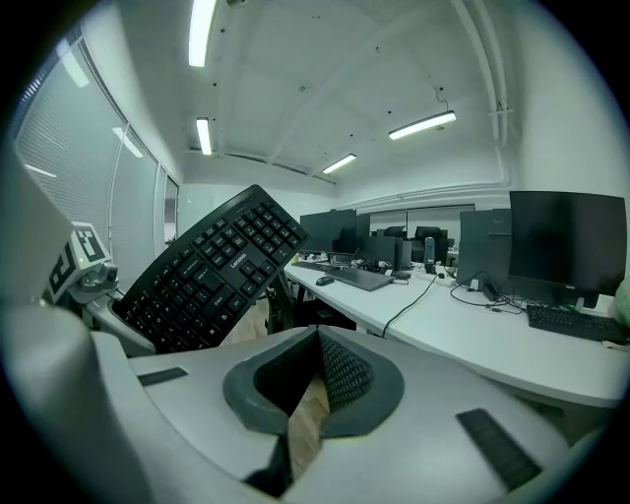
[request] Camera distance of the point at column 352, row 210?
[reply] Around 108.0 centimeters.
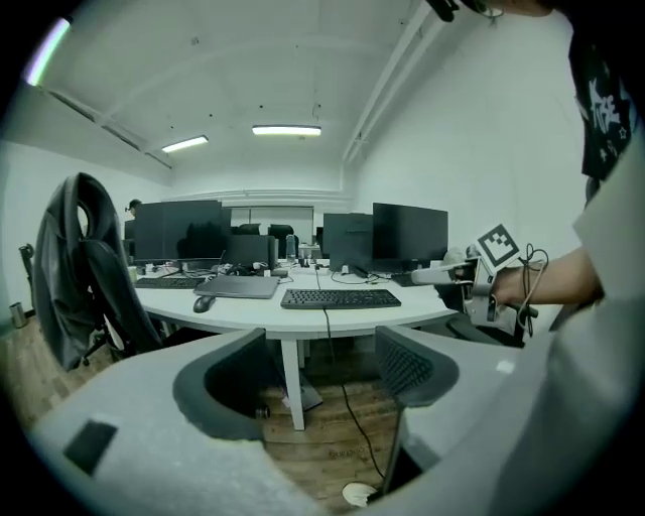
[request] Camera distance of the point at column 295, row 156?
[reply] Around 314.6 centimeters.
